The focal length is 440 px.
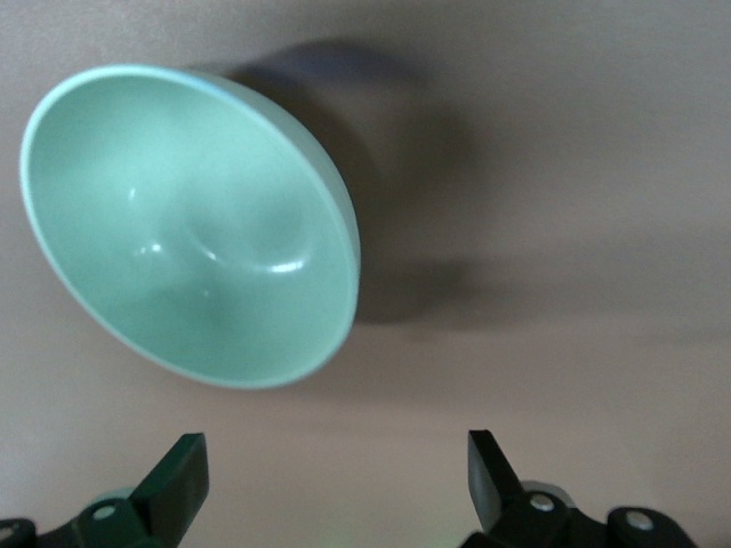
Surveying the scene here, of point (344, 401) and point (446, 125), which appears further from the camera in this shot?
point (344, 401)

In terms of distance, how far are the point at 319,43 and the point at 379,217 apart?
0.075 meters

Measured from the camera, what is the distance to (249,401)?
0.296 metres

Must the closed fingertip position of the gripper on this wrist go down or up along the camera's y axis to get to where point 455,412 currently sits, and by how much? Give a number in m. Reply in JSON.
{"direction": "down", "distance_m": 0.020}

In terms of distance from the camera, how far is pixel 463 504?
0.306 meters

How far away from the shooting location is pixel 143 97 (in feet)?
0.547

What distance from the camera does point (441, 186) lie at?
0.187 meters

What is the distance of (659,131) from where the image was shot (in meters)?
0.157

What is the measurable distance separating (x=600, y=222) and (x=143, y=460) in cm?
39.2

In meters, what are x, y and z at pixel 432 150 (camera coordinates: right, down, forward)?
(0.026, -0.051, 0.180)

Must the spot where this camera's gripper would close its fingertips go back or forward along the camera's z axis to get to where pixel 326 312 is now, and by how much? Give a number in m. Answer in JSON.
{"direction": "forward", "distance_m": 0.023}

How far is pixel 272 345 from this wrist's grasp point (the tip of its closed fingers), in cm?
6.3

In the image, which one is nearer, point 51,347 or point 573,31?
point 573,31

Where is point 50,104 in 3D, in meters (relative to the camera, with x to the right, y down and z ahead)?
(-0.103, -0.056, 0.142)

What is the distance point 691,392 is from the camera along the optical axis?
214 mm

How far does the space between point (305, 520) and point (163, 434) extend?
0.136 meters

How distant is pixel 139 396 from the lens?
0.324 metres

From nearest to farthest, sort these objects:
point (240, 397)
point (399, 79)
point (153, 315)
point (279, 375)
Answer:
point (399, 79), point (279, 375), point (153, 315), point (240, 397)

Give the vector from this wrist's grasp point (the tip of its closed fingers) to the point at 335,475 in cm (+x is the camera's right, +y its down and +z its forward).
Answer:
(-1.3, 8.7, 15.8)

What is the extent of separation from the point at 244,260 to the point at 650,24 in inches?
7.48

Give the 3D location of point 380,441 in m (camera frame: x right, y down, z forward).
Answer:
(0.008, 0.108, 0.288)

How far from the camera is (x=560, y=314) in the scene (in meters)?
0.207

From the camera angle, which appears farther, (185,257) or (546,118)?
(185,257)

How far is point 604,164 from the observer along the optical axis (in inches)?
6.59

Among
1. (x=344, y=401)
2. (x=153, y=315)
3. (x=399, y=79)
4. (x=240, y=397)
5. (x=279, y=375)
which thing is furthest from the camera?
(x=240, y=397)

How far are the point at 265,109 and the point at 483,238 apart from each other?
0.347 ft

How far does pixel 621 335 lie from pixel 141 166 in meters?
0.235
